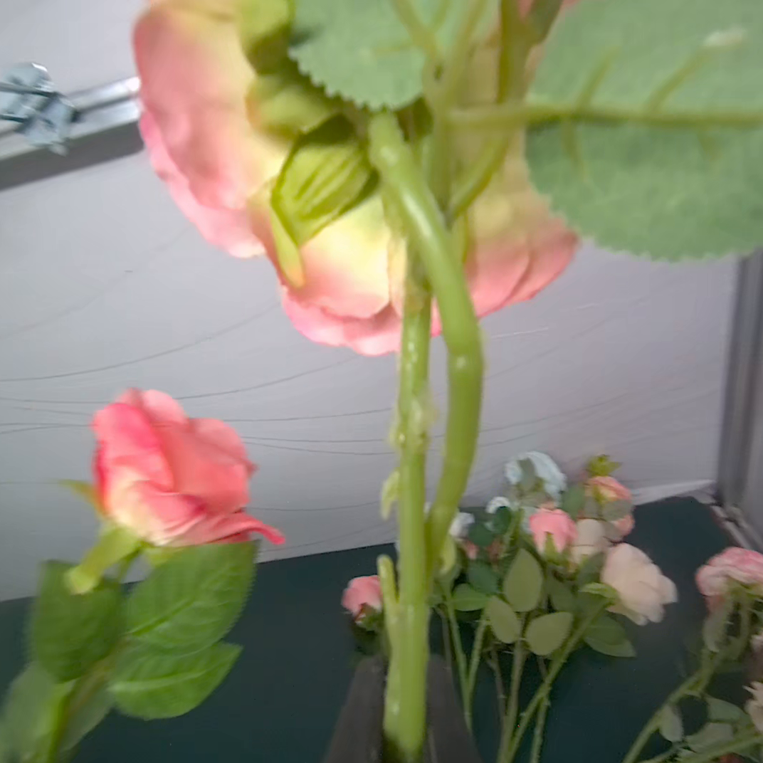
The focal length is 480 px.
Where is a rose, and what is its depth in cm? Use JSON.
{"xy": [175, 467], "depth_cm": 18.9}
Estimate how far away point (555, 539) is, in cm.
54.7
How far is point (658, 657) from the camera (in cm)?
48.7
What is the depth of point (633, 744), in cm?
42.9
